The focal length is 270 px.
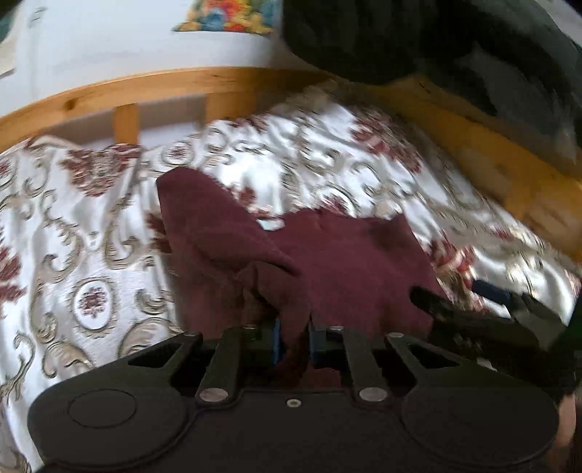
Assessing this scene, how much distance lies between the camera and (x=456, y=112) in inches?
16.14

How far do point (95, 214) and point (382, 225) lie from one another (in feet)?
1.28

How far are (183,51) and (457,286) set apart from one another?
2.045 feet

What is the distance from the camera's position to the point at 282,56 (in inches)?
20.57

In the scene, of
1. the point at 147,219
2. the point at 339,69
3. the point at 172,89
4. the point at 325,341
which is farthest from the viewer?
the point at 172,89

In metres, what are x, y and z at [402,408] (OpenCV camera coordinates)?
(0.025, 0.037, 0.052)

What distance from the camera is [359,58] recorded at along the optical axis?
0.32 metres

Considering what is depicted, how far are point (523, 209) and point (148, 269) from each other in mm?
603

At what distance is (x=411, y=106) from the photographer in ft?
1.59

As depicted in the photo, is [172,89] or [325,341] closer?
[325,341]

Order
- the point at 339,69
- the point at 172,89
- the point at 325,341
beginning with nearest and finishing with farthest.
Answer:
the point at 325,341 < the point at 339,69 < the point at 172,89

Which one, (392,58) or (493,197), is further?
(493,197)

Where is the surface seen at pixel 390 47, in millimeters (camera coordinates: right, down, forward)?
(141, -298, 297)

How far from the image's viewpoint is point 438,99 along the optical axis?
16.80 inches

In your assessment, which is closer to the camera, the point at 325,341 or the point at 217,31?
the point at 325,341

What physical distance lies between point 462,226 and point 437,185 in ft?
0.31

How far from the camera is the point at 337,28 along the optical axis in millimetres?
278

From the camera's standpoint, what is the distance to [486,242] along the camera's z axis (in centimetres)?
32.4

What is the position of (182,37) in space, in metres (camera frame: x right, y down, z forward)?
(-0.223, -0.426, 0.382)

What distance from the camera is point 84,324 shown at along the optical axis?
202 millimetres

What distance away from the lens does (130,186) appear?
0.33m

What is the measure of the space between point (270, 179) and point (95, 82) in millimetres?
410

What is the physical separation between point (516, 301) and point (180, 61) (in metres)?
0.66
